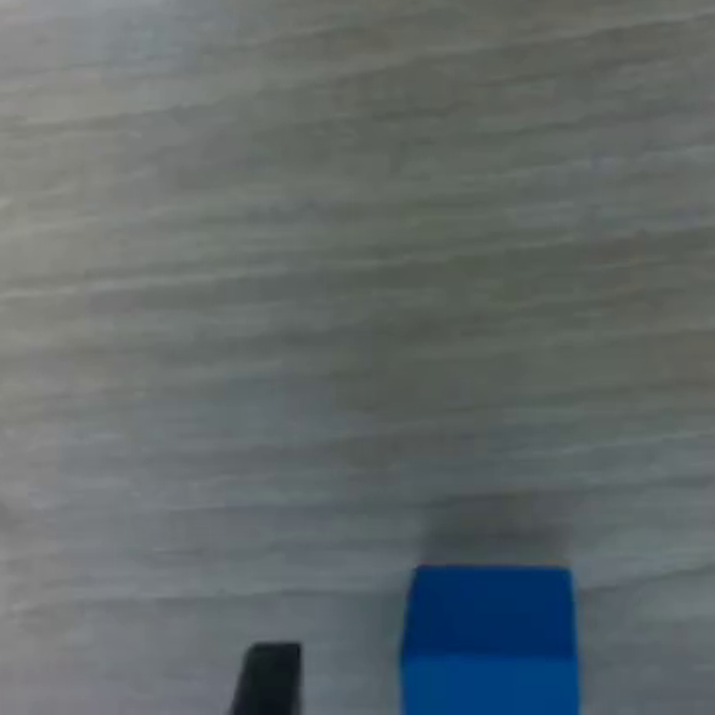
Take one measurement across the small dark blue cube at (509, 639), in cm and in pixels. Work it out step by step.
Physical size ≈ 2.5 cm
Edges: (402, 639), (576, 639)
Apparent size = 576 - 402 = 174 px
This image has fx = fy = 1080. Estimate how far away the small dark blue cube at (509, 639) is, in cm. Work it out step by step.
Distance from the camera = focal length * physical size / apparent size = 1080 * 2.5 / 174 = 15.5 cm
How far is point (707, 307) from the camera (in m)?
0.162
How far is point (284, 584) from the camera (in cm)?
18.3
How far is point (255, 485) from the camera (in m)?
0.179
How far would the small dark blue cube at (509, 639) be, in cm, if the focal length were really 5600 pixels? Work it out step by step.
Distance from the camera = focal length * physical size / apparent size = 5600 * 2.5 / 174 = 80.5 cm
